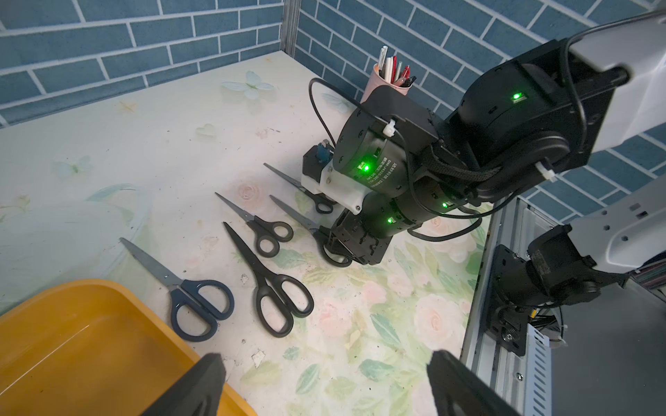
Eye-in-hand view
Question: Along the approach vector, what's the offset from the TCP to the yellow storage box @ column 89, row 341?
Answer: ~0.094 m

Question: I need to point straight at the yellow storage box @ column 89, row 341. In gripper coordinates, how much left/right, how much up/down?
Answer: 0.236 m to the left, 0.117 m down

